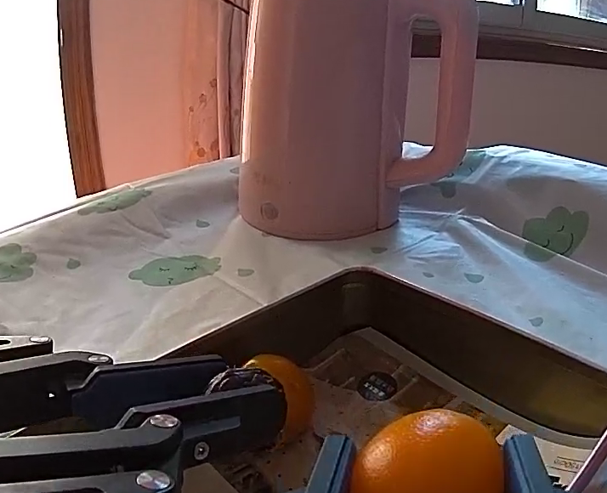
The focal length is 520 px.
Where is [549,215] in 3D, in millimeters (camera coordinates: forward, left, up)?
(359, -182, 27)

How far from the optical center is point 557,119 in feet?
4.470

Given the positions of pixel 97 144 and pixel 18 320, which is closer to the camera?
pixel 18 320

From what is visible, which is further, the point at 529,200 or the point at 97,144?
the point at 97,144

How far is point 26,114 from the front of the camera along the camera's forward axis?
0.962 m

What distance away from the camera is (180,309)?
1.060 ft

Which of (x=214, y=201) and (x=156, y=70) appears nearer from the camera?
(x=214, y=201)

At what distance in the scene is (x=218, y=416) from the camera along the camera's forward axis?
142 millimetres

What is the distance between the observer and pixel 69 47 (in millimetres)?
926

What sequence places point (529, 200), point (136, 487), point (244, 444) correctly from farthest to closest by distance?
point (529, 200) > point (244, 444) > point (136, 487)

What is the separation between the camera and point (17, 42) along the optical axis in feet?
2.949

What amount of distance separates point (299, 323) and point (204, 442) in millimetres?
120

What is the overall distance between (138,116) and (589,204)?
907 millimetres

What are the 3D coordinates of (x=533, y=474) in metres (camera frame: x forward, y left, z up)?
(0.086, -0.043, -0.044)

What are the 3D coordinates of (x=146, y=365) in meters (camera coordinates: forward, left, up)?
(0.158, 0.051, -0.036)

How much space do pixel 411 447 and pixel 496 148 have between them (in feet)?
1.293

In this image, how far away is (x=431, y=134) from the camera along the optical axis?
1.250 metres

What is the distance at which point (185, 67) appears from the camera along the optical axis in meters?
0.975

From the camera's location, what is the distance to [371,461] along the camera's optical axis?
0.337 feet

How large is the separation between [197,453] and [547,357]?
0.139m

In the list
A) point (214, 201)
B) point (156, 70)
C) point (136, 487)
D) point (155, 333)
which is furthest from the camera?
point (156, 70)

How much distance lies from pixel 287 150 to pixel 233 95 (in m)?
0.618

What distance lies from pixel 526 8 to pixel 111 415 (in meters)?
1.480
